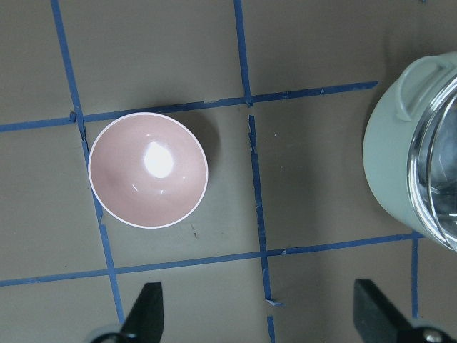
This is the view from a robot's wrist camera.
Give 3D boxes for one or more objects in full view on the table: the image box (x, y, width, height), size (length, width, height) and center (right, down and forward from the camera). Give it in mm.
pink bowl: [89, 112, 119, 117]; [142, 142, 67]; [-102, -6, 447] mm

